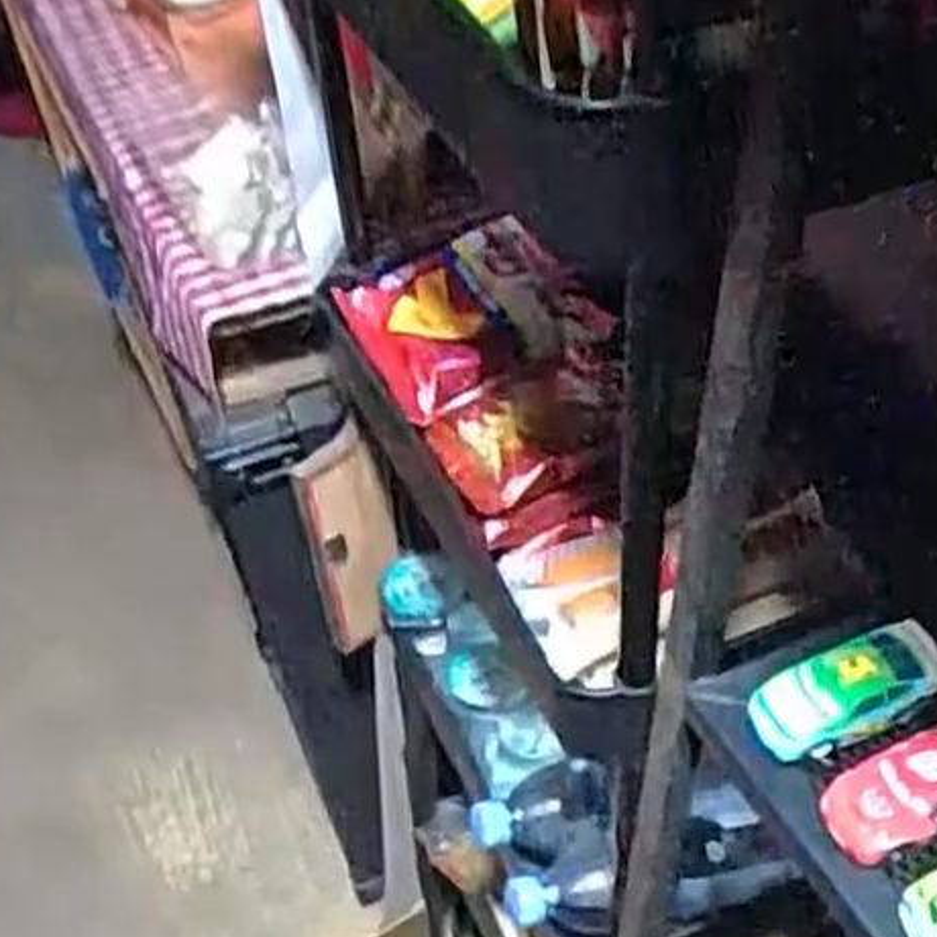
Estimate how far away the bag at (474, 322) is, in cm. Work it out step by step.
Opposite edges: (339, 318), (616, 318)
Physical size: about 17.0 cm
Size in pixels = 616 - 339 = 277 px
Focal length: about 1300 px
Depth = focal length * physical size / size in pixels = 1300 * 17.0 / 277 = 79.8 cm
